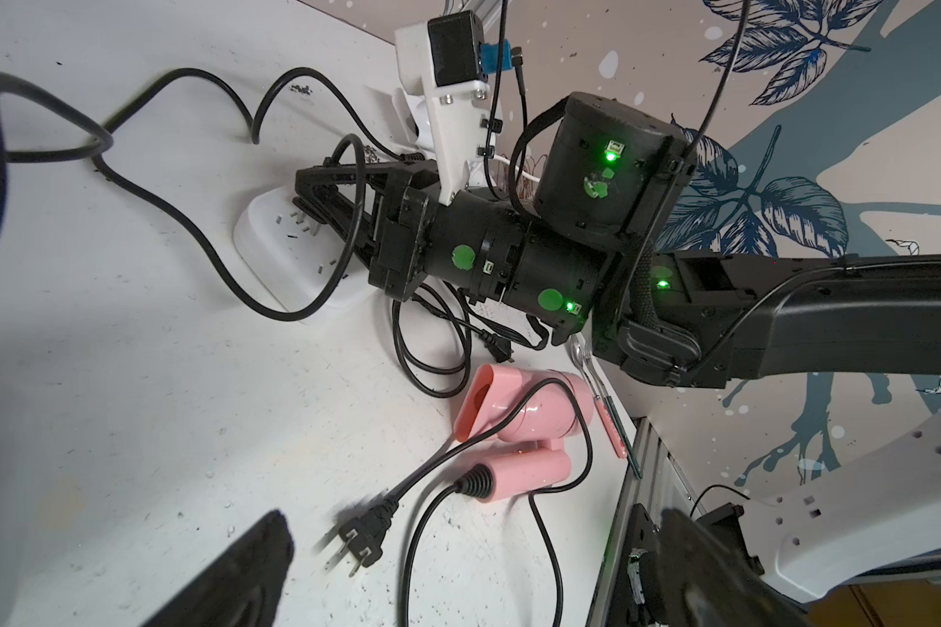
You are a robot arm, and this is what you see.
(1) If the gripper must move toward the pink blow dryer @ 525,469, should it shift right or left in the camera image?
Solution: right
(2) Pulled directly away from the camera, would the pink blow dryer @ 525,469 lead the way ahead of the plug @ 361,532?
Solution: yes
(3) If this shot were printed on clear film and looked at from the front, would the pink blow dryer @ 525,469 appear on the right or left of the plug @ 361,532?
Solution: right
(4) If the picture loses rows of pixels from its top, does the pink blow dryer @ 525,469 outlast the power strip @ 288,250?
Solution: yes
(5) Which vertical rule-of-thirds line is the power strip @ 288,250 nearer to: left or right?
Solution: left
(6) Seen from the wrist camera, if a straight sideways move brings the gripper against the plug @ 361,532, which side of the plug @ 361,532, right or left, stays untouched?
Solution: left
